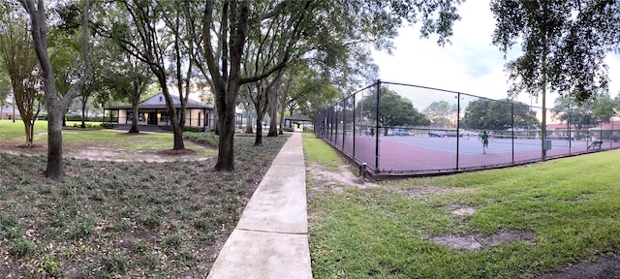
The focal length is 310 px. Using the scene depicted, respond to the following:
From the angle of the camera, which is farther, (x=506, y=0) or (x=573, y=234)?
(x=506, y=0)

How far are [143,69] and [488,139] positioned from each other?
23.3 metres

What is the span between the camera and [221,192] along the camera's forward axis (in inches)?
243

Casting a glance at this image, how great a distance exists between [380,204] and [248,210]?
7.52ft

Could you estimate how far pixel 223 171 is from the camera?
8375mm

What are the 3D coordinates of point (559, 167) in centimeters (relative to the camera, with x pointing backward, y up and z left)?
(-851, -75, -681)

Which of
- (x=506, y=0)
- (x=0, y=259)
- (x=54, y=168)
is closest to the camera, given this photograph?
(x=0, y=259)

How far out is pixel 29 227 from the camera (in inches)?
135

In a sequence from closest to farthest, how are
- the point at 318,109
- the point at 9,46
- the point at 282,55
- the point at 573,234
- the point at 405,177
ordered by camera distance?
1. the point at 573,234
2. the point at 405,177
3. the point at 9,46
4. the point at 282,55
5. the point at 318,109

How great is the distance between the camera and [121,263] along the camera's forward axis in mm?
2965

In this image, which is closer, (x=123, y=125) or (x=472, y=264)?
(x=472, y=264)

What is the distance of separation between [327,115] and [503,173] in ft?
45.5

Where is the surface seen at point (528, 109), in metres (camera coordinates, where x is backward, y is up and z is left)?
(-11.77, 1.12, -8.25)

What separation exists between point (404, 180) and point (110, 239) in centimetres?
606

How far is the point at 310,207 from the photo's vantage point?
5285 millimetres

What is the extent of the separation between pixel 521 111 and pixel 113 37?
47.4 feet

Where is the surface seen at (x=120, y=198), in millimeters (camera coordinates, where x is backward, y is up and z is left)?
(-5094, -958, 3096)

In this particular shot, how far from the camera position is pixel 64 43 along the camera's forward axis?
11.9m

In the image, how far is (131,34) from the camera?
12.3 m

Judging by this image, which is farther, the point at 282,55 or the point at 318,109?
the point at 318,109

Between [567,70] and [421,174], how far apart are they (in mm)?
3906

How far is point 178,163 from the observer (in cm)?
964

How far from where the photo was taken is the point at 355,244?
3.70 metres
